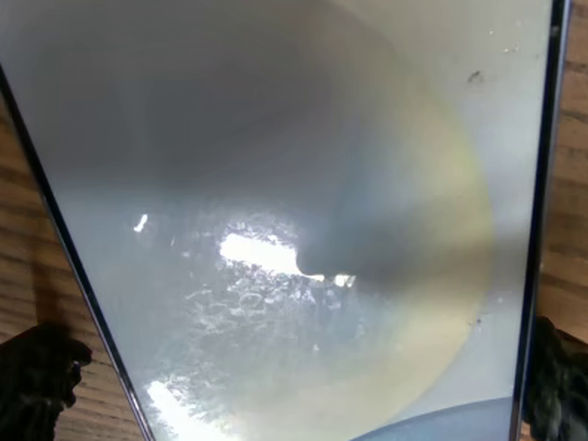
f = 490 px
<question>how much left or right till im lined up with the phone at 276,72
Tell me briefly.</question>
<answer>About 0.2 centimetres left.</answer>
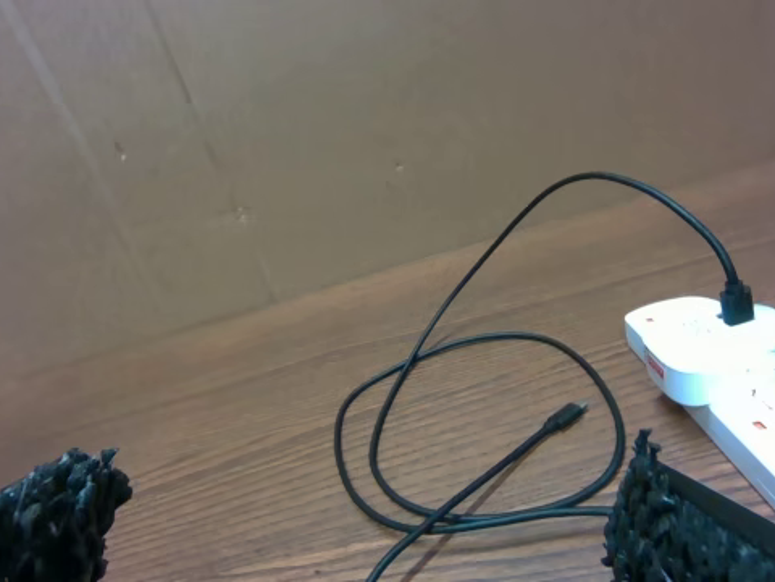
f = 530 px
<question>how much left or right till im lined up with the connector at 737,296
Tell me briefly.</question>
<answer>About 19.5 centimetres right.</answer>
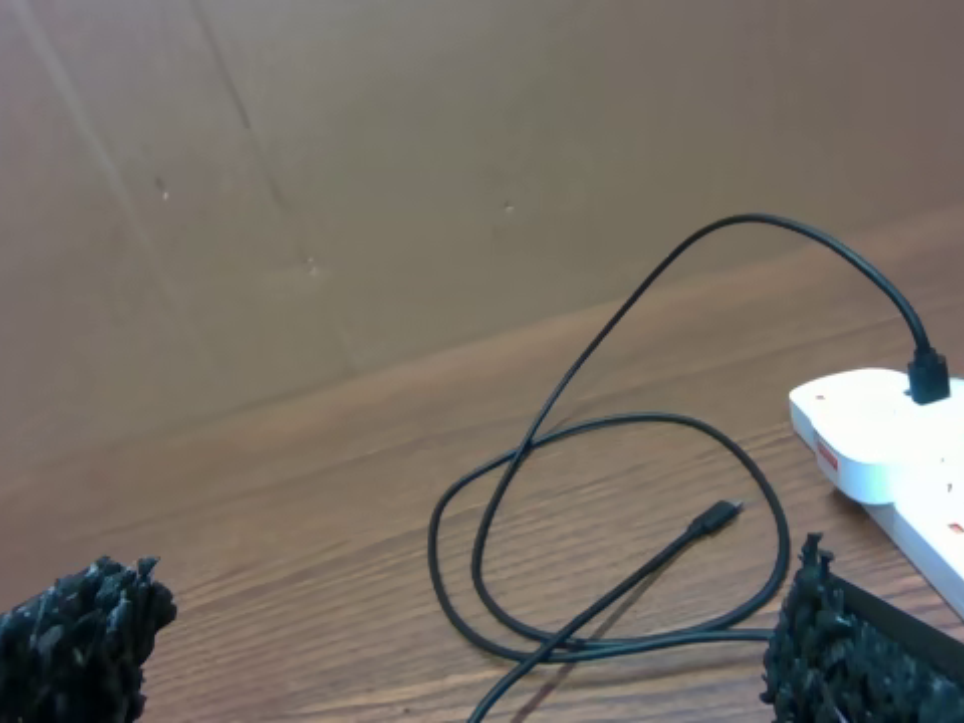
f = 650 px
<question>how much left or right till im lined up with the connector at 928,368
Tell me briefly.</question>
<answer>About 19.5 centimetres right.</answer>
